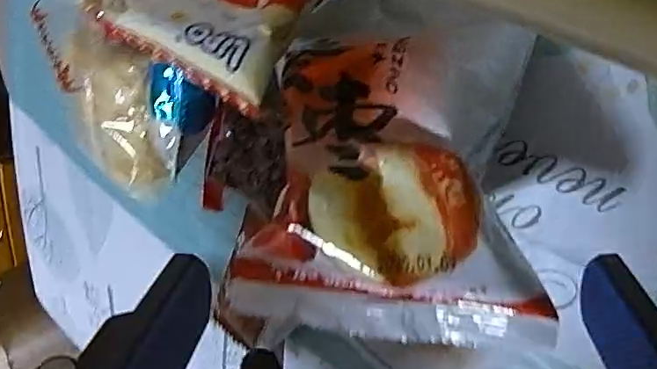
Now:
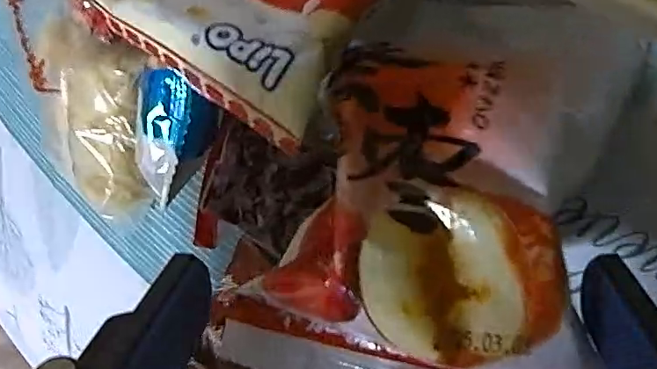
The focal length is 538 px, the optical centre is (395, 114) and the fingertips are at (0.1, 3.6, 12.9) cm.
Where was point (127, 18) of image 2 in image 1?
[127, 27]
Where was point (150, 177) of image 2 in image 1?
[163, 154]
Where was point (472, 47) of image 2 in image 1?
[383, 30]
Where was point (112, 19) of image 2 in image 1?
[116, 29]
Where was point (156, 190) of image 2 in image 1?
[168, 164]
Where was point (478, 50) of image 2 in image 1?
[388, 31]
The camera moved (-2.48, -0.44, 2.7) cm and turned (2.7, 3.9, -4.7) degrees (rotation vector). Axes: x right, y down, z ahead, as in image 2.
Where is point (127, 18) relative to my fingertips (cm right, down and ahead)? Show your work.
Same point in image 1: (127, 27)
Lens distortion: too large to triangulate
Depth by eye ≈ 11.0 cm
Right of the camera ≈ -6.1 cm
Down from the camera ≈ -2.2 cm
From the fingertips = (right, down, depth) - fingertips = (-6.1, -2.2, 11.0) - (0.1, 3.6, 12.9) = (-6.2, -5.8, -1.9) cm
Between the fingers? no
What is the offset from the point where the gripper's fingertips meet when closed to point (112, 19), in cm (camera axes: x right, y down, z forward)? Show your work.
Same point in image 1: (116, 29)
Lens distortion: too large to triangulate
Depth by eye ≈ 11.4 cm
Right of the camera ≈ -6.8 cm
Down from the camera ≈ -2.3 cm
From the fingertips = (right, down, depth) - fingertips = (-6.8, -2.3, 11.4) - (0.1, 3.6, 12.9) = (-6.9, -5.9, -1.5) cm
Between the fingers? no
